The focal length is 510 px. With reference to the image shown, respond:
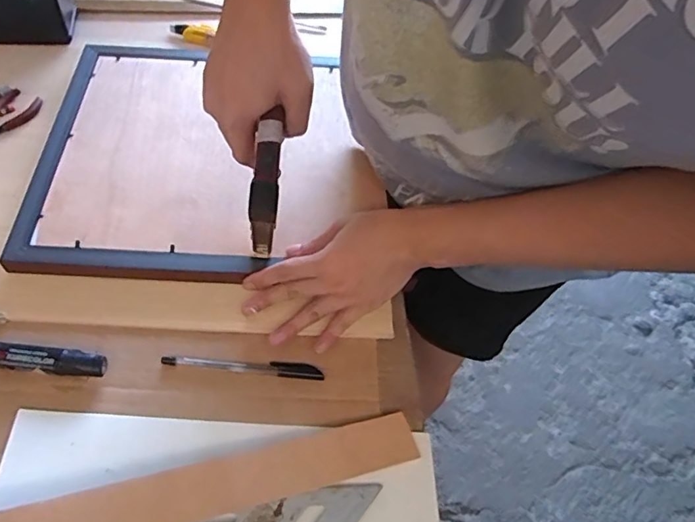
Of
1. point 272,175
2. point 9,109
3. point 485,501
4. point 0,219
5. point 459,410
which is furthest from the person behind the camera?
point 459,410

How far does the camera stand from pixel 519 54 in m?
0.33

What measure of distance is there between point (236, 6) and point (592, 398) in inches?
51.43

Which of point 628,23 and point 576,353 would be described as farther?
point 576,353

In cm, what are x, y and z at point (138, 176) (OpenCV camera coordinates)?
(-22.3, -8.9, 52.6)

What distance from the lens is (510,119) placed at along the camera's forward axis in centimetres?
37.3

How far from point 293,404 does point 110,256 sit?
227 mm

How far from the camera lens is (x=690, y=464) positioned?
126.8cm

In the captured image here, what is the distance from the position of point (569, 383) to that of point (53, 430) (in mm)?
1270

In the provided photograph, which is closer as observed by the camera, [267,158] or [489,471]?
[267,158]

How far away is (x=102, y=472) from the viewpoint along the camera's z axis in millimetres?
379

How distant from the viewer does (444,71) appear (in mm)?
341

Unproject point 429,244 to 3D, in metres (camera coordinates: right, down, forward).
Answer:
(0.068, -0.013, 0.447)

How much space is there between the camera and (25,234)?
1.527ft

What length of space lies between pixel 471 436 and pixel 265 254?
93.0 centimetres

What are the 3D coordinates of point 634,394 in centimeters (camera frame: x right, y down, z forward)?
(71.4, 33.9, 136.5)

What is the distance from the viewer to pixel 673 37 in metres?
0.20

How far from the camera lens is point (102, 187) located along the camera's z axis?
0.51 metres

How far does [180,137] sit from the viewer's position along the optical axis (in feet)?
1.85

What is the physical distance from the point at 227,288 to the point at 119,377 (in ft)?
0.44

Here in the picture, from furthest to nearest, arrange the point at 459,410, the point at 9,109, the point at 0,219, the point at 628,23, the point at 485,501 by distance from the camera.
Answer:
the point at 459,410 > the point at 485,501 > the point at 9,109 > the point at 0,219 > the point at 628,23

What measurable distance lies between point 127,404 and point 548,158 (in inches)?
15.18

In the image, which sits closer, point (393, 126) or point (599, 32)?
point (599, 32)
